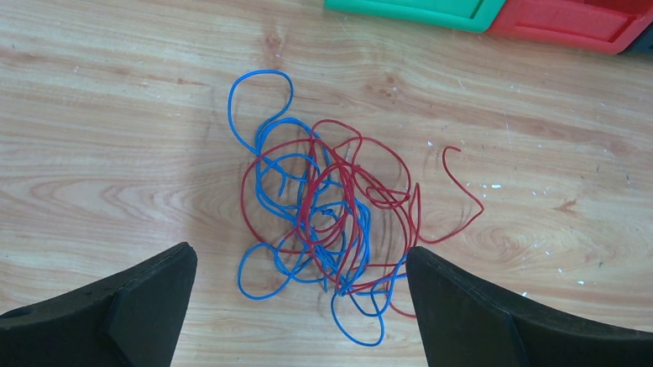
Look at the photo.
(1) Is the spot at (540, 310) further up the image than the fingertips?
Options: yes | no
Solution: no
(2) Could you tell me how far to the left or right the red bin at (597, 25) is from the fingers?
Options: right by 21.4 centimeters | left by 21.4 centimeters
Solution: right by 21.4 centimeters
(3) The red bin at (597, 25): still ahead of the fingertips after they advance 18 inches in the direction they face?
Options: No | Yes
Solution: No
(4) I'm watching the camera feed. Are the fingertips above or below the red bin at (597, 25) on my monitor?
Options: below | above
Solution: below
